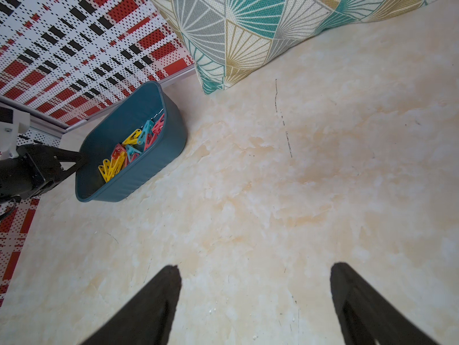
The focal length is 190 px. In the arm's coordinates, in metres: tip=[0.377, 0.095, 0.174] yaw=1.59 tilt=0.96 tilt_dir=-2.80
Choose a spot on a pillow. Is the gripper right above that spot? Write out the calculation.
Pillow: pixel (232, 34)
Spot straight below the gripper: (308, 271)
Offset right in the image ≈ -0.050 m
Offset up in the image ≈ 0.269 m
Image right, in the arm's axes = (cos(yaw), sin(yaw)) = (cos(1.59), sin(1.59)) = (-0.019, 1.000)
Image up, in the arm's axes = (-sin(yaw), cos(yaw)) = (-1.000, -0.019)
Move = offset right · image right + offset up · image up = -0.050 · (-0.019, 1.000) + 0.269 · (-1.000, -0.019) = (-0.268, -0.055) m
Goal = tip + move = (0.377, 0.095) + (-0.268, -0.055) = (0.109, 0.040) m
Length of the move = √((-0.268)² + (-0.055)²) = 0.274 m
Lined up (within 0.02 m)? 0.274 ≥ 0.02, so no
